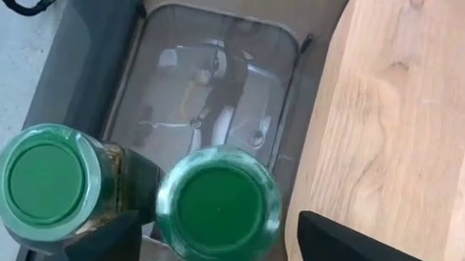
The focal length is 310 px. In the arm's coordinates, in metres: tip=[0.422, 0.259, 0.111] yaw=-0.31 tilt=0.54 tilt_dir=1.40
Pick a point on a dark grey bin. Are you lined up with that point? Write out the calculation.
Dark grey bin: at (268, 56)
Spot straight below the gripper: (221, 228)
Gap right in the image ~ 0.037 m
Gap up in the image ~ 0.126 m
Image right, in the arm's axes = (cos(yaw), sin(yaw)) = (cos(-0.31), sin(-0.31)) = (0.952, -0.305)
Image up, in the arm's axes = (-sin(yaw), cos(yaw)) = (0.305, 0.952)
Move = gap right * image right + gap up * image up = 0.037 * (0.952, -0.305) + 0.126 * (0.305, 0.952) = (0.074, 0.109) m
Goal = tip + move = (0.422, 0.259) + (0.074, 0.109) = (0.496, 0.368) m
Distance to move = sqrt(0.074**2 + 0.109**2) = 0.132 m
Lined up (within 0.02 m)? 0.132 >= 0.02, so no
